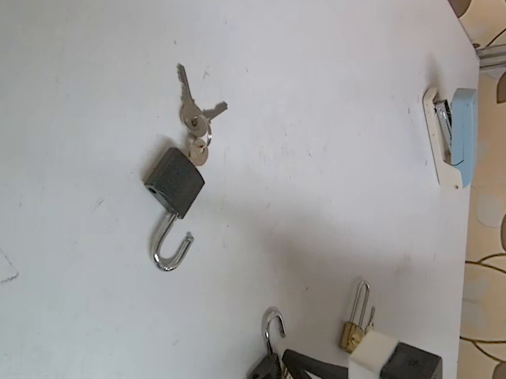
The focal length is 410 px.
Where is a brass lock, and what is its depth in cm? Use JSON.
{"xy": [365, 289], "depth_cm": 45.5}
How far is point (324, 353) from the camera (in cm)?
39.5
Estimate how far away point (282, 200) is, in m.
0.340
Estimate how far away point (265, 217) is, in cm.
32.5
